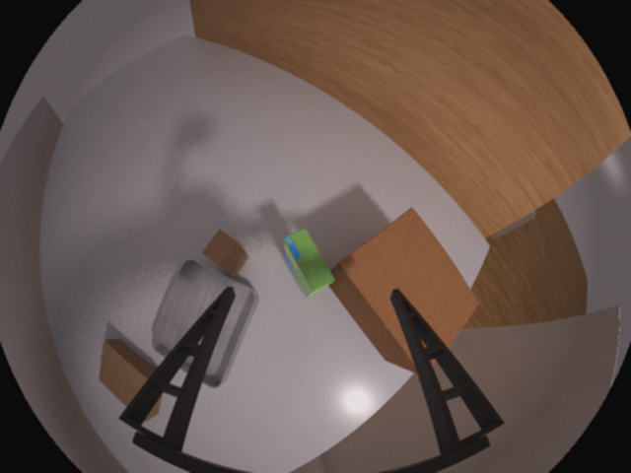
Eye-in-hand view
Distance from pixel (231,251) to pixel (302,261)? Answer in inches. 3
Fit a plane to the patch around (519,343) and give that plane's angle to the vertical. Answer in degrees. 0
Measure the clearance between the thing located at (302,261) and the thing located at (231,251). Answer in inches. 2
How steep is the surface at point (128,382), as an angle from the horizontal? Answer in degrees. 0
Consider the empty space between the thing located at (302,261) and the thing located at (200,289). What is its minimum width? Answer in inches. 2
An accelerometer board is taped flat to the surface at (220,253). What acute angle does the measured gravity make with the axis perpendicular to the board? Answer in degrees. 1
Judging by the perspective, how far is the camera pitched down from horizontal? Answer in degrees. 68
